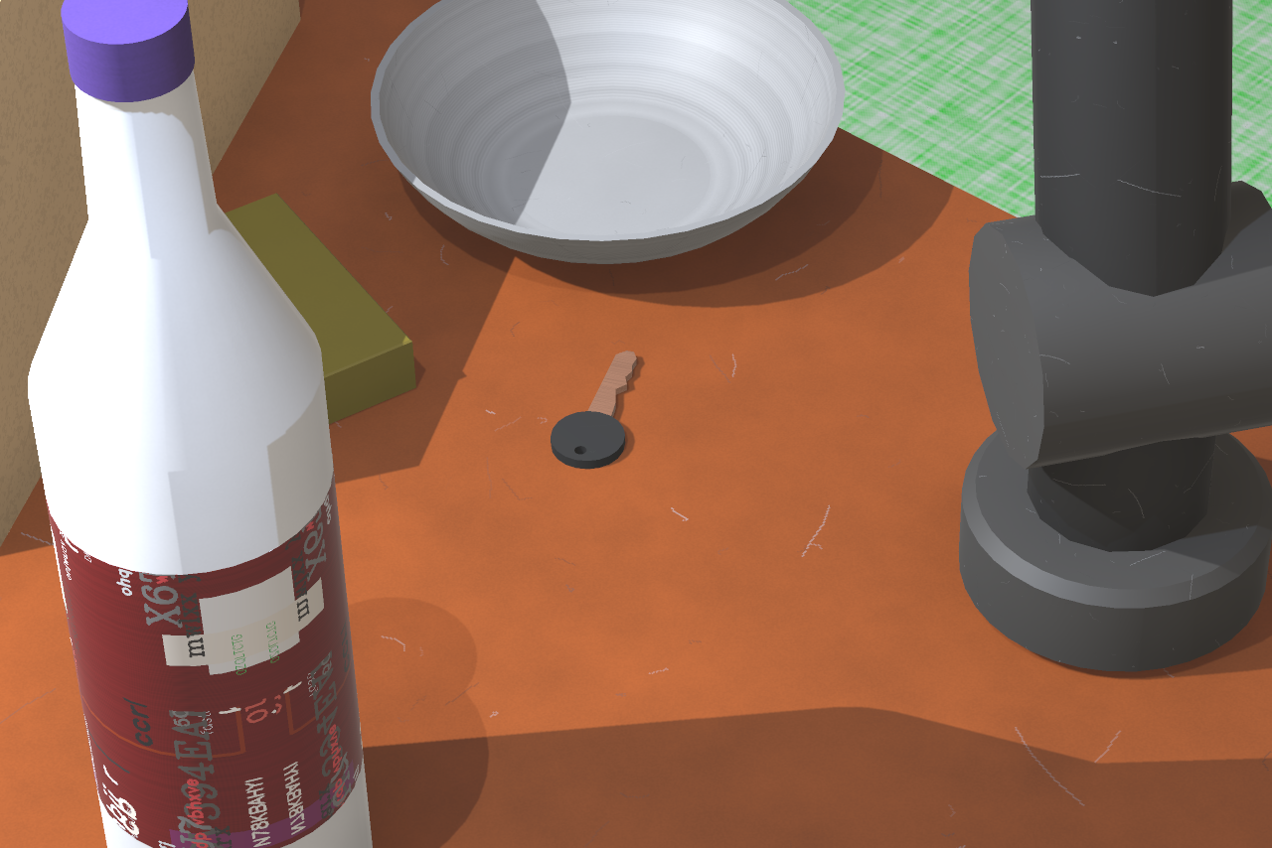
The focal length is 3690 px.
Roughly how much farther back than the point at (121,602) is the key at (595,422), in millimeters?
That's about 248 mm.
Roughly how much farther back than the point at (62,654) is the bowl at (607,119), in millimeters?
That's about 191 mm.
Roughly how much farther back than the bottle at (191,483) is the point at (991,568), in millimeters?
That's about 192 mm.
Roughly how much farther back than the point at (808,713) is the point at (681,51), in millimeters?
That's about 224 mm.
